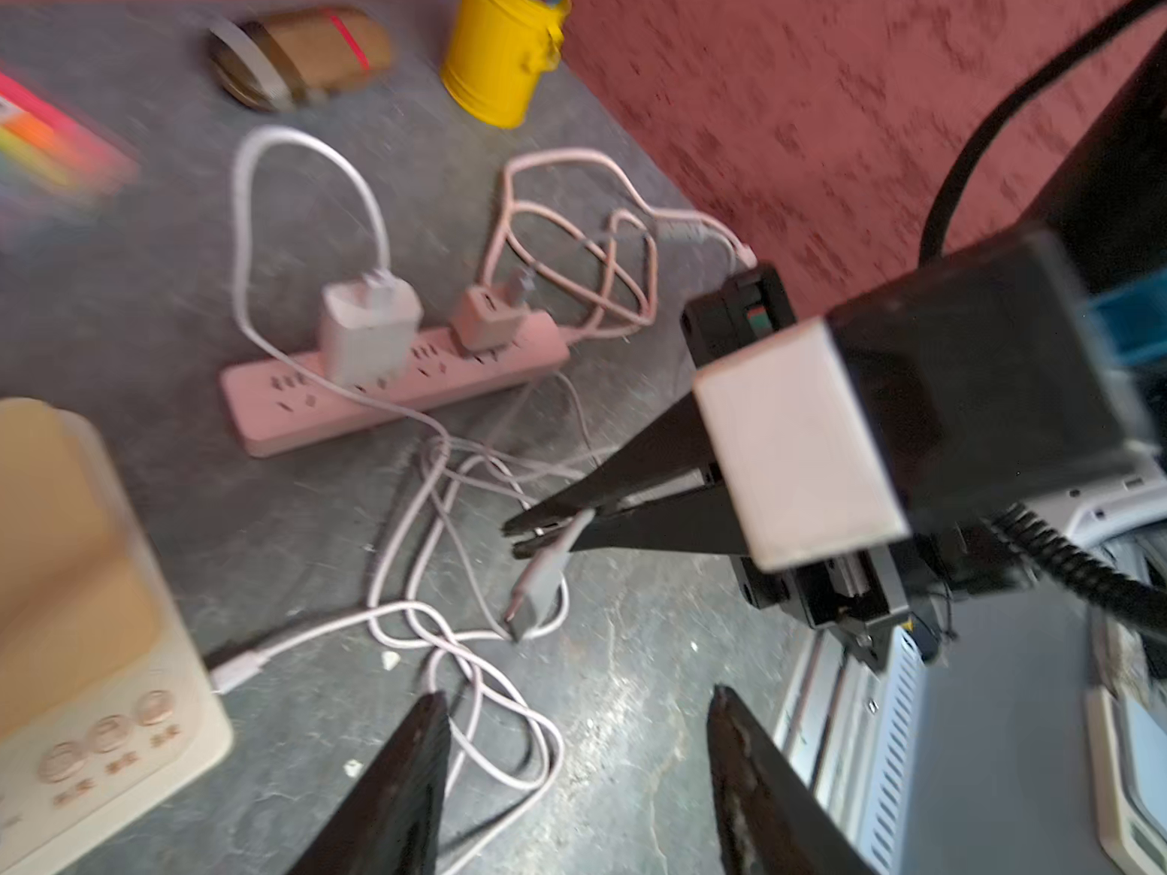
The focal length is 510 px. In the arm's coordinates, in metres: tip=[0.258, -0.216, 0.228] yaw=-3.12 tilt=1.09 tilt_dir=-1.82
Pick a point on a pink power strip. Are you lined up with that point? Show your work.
Pink power strip: pixel (275, 417)
Spot straight below the gripper: (383, 746)
Offset right in the picture ≈ -0.091 m
Offset up in the picture ≈ 0.145 m
Picture right, in the arm's axes = (cos(yaw), sin(yaw)) = (cos(-3.12), sin(-3.12)) = (-1.000, -0.022)
Picture up, in the arm's axes = (-sin(yaw), cos(yaw)) = (0.022, -1.000)
Move = offset right × picture right + offset up × picture up = -0.091 × (-1.000, -0.022) + 0.145 × (0.022, -1.000) = (0.094, -0.143) m
Target = tip + move = (0.258, -0.216) + (0.094, -0.143) = (0.352, -0.359) m
Distance to move = √(0.094² + (-0.143)²) = 0.171 m
Lined up (within 0.02 m)? 0.171 ≥ 0.02, so no
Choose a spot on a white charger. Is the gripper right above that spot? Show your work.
White charger: pixel (368, 332)
Spot straight below the gripper: (383, 746)
Offset right in the picture ≈ -0.055 m
Offset up in the picture ≈ 0.175 m
Picture right, in the arm's axes = (cos(yaw), sin(yaw)) = (cos(-3.12), sin(-3.12)) = (-1.000, -0.022)
Picture up, in the arm's axes = (-sin(yaw), cos(yaw)) = (0.022, -1.000)
Move = offset right × picture right + offset up × picture up = -0.055 × (-1.000, -0.022) + 0.175 × (0.022, -1.000) = (0.059, -0.174) m
Target = tip + move = (0.258, -0.216) + (0.059, -0.174) = (0.317, -0.390) m
Distance to move = √(0.059² + (-0.174)²) = 0.184 m
Lined up (within 0.02 m)? 0.184 ≥ 0.02, so no
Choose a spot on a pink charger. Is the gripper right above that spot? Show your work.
Pink charger: pixel (490, 319)
Spot straight below the gripper: (383, 746)
Offset right in the picture ≈ 0.011 m
Offset up in the picture ≈ 0.219 m
Picture right, in the arm's axes = (cos(yaw), sin(yaw)) = (cos(-3.12), sin(-3.12)) = (-1.000, -0.022)
Picture up, in the arm's axes = (-sin(yaw), cos(yaw)) = (0.022, -1.000)
Move = offset right × picture right + offset up × picture up = 0.011 × (-1.000, -0.022) + 0.219 × (0.022, -1.000) = (-0.006, -0.219) m
Target = tip + move = (0.258, -0.216) + (-0.006, -0.219) = (0.252, -0.435) m
Distance to move = √((-0.006)² + (-0.219)²) = 0.219 m
Lined up (within 0.02 m)? 0.219 ≥ 0.02, so no
